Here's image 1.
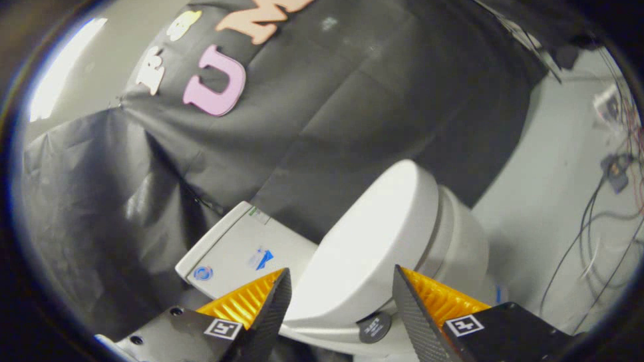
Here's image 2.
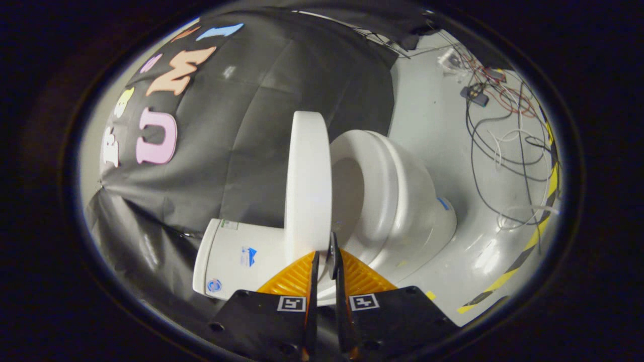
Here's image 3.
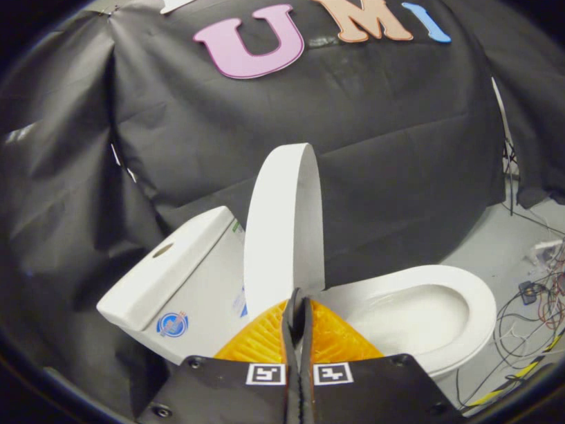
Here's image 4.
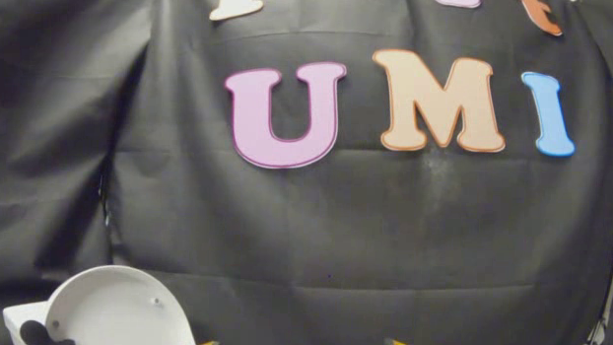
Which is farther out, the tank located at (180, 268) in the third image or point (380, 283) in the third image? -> point (380, 283) in the third image
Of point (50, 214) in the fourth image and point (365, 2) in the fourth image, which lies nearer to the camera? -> point (50, 214) in the fourth image
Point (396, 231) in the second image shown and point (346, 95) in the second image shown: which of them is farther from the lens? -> point (346, 95) in the second image shown
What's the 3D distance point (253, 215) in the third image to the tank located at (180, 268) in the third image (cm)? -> 20.2 centimetres
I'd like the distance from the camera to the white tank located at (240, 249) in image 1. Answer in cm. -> 50.6 centimetres
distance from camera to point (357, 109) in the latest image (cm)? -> 74.8 centimetres
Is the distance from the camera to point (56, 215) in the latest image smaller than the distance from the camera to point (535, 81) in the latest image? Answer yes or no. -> yes
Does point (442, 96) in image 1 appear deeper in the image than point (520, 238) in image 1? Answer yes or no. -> yes
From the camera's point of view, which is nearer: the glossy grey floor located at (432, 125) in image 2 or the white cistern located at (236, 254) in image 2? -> the white cistern
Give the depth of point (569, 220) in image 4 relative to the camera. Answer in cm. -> 63.7 centimetres
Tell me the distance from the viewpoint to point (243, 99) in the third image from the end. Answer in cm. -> 49.1 centimetres
